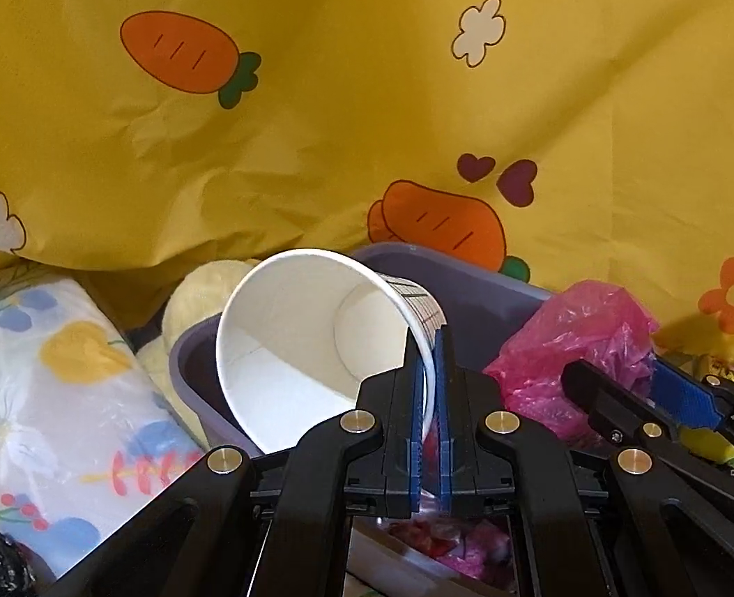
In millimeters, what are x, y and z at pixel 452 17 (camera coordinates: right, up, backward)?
(74, 264, -332)

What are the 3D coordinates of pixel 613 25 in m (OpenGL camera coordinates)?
(0.198, 0.220, -0.250)

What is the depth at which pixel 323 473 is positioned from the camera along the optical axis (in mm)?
71

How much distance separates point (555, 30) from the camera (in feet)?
0.918

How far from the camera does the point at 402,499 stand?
7.0cm

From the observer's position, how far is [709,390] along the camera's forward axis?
12.3 cm

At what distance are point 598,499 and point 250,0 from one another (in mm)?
477

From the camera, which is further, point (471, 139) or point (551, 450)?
point (471, 139)

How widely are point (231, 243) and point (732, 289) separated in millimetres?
541

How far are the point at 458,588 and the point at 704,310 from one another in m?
0.357

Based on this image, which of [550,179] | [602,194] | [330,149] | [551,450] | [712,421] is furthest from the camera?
[330,149]

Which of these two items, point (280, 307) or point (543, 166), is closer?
point (280, 307)

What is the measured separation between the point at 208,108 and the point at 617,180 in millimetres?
423

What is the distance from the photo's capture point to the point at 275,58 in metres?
0.414

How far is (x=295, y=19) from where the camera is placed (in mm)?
392

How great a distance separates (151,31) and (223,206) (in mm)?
219

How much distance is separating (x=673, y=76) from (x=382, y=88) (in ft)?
0.959

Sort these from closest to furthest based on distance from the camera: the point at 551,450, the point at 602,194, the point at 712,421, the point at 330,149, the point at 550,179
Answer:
the point at 551,450 → the point at 712,421 → the point at 602,194 → the point at 550,179 → the point at 330,149

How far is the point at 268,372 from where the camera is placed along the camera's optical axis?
148 mm

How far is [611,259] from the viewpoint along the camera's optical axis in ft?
1.179

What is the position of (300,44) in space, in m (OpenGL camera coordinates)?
(-0.084, 0.280, -0.415)

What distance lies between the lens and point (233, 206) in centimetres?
48.4

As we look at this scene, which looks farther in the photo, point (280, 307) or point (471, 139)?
point (471, 139)
